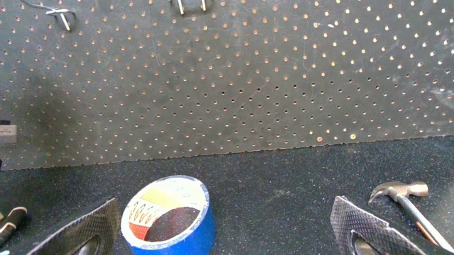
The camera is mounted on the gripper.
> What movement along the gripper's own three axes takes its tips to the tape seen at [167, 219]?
The tape seen at [167, 219] is 3 in to the left, 6 in down and 5 in forward.
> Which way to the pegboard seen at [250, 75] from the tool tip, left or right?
Hmm, right.
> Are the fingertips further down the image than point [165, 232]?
No.
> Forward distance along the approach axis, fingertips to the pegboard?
Around 10 in forward.
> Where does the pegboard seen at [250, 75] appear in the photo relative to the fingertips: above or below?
The pegboard seen at [250, 75] appears above the fingertips in the photo.
